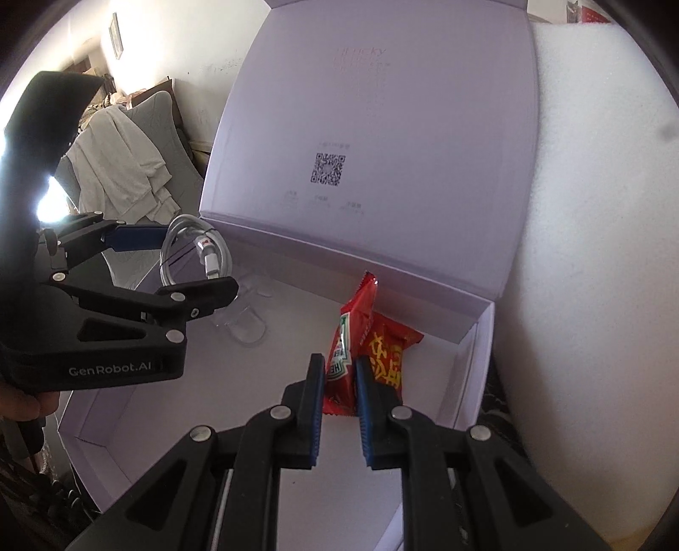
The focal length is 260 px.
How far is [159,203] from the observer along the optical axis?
24.66 inches

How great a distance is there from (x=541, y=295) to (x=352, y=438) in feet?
0.428

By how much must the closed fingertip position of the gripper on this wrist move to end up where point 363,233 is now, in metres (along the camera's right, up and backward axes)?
(0.013, 0.069, -0.010)

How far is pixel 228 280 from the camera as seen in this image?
137 millimetres

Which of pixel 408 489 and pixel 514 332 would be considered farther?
pixel 514 332

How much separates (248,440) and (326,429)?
9.5cm

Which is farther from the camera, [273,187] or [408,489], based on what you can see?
[273,187]

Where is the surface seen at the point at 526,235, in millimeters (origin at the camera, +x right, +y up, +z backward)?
(95, 29, -104)

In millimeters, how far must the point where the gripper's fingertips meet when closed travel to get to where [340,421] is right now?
44

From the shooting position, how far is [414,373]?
6.17 inches

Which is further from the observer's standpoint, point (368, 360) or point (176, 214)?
point (176, 214)

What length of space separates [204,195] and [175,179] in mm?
674

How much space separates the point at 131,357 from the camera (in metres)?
0.065

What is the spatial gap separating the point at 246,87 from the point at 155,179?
2.209ft

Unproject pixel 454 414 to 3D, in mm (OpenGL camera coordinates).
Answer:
(59, -61, -112)

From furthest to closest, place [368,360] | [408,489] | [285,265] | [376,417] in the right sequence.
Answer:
[285,265] > [368,360] > [376,417] > [408,489]

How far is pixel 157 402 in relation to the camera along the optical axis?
15.4 cm

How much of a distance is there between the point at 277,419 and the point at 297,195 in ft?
0.412

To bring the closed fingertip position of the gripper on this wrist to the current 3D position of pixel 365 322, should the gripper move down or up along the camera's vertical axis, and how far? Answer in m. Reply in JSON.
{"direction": "up", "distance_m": 0.023}

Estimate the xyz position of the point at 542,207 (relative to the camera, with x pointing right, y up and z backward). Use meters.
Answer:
(0.099, 0.042, -0.092)

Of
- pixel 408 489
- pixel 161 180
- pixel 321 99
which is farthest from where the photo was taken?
pixel 161 180

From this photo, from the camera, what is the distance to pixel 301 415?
2.91 inches

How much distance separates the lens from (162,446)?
0.135m

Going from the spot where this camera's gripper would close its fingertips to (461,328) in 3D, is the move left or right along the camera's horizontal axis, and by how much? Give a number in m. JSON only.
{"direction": "right", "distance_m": 0.075}

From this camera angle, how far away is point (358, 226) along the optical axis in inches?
5.47

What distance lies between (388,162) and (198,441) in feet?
0.478

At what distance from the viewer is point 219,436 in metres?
0.064
